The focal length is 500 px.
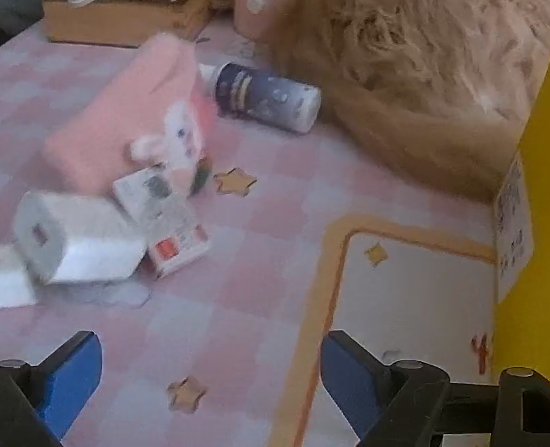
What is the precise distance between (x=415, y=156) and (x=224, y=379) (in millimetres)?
184

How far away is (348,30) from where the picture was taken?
1.096 ft

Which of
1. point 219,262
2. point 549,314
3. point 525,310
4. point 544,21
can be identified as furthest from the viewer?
point 544,21

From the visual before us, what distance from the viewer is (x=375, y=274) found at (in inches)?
10.45

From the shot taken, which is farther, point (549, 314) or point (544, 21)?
point (544, 21)

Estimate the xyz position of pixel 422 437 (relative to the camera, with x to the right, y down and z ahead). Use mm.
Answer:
(23, 32, 69)

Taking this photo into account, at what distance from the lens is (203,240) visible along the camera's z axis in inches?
10.01

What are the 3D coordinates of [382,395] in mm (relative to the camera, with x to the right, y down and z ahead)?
(21, 33, 93)

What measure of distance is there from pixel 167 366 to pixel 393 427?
162mm

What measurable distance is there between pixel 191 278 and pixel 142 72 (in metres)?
0.111

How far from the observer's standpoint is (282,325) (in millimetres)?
239

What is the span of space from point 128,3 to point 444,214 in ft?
1.019

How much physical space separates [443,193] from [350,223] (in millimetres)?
75

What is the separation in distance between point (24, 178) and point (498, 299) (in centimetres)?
29.2

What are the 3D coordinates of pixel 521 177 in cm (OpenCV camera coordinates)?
(14.1, -2.5, 26.3)

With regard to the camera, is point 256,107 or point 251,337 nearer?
point 251,337

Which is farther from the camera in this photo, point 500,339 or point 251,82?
point 251,82

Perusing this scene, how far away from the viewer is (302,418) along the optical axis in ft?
0.673

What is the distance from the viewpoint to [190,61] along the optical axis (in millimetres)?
278

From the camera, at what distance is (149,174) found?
0.846ft

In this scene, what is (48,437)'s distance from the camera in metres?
0.063

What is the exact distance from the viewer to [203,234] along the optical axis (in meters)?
0.256

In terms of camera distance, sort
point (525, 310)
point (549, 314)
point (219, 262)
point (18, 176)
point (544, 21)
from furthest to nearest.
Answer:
point (544, 21), point (18, 176), point (219, 262), point (525, 310), point (549, 314)
